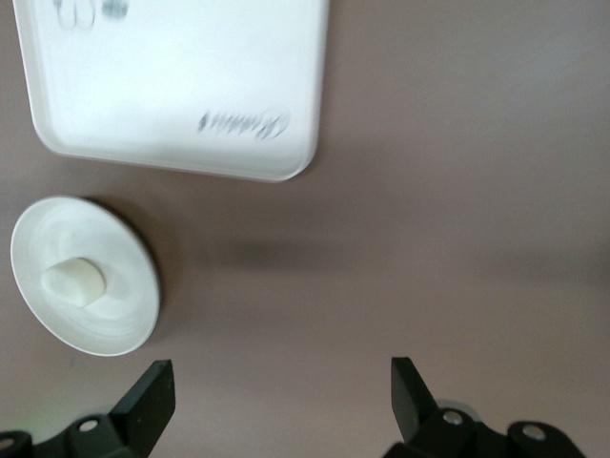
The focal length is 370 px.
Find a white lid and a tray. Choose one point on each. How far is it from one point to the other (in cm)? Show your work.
White lid: pixel (74, 280), depth ≈ 39.7 cm
Tray: pixel (181, 76), depth ≈ 34.0 cm
Offset across the image ≈ 23.8 cm
Depth offset = 39.7 - 34.0 = 5.7 cm
Distance = √(offset across the image² + depth offset²) = √(23.8² + 5.7²) = 24.5 cm
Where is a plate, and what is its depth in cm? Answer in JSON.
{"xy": [119, 324], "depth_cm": 43.3}
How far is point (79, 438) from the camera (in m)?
0.098
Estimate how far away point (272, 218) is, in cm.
36.6
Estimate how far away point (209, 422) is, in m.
0.472
